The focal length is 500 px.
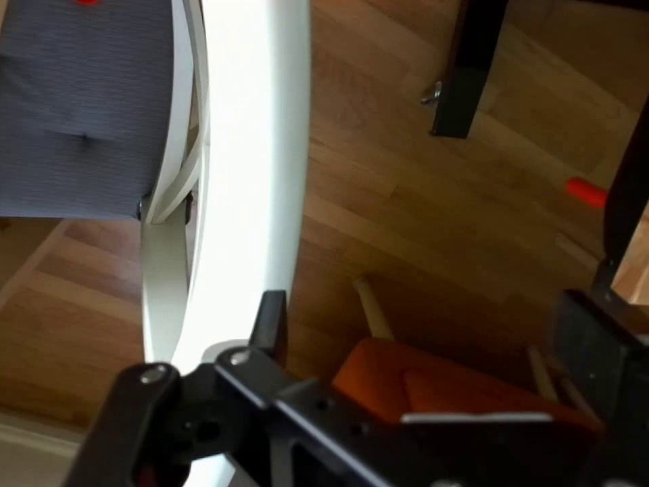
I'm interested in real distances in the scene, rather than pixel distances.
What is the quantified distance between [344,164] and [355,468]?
43.17 inches

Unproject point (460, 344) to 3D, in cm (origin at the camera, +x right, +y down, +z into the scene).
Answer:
(39.0, 29.0, 141.6)

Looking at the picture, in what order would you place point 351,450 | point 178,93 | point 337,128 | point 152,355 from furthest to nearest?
point 337,128 → point 178,93 → point 152,355 → point 351,450

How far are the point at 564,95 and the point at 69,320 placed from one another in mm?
1331

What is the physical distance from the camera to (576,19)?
105.8cm

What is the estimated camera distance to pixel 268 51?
0.500ft

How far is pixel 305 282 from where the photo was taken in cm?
128.5

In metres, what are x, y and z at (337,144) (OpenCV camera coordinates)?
(0.030, -0.225, 1.126)

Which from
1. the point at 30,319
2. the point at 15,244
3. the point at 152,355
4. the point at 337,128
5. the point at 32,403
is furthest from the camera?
the point at 32,403

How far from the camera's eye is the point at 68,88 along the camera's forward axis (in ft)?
1.810

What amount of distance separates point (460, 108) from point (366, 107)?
21.5cm

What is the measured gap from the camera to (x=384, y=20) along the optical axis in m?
1.017

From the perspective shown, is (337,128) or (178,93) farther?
(337,128)

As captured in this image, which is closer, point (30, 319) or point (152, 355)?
point (152, 355)

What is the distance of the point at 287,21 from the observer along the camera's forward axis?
0.497 feet

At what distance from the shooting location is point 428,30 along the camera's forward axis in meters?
1.032

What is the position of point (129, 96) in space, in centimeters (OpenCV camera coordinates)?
(-21.9, -16.5, 55.9)

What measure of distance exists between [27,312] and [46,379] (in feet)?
0.708

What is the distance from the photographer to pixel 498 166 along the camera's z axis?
1.187 m

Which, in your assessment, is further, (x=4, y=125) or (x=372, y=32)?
(x=372, y=32)

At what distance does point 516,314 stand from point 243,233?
1.359 meters

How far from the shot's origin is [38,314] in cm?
127.3

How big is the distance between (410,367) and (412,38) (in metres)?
0.677
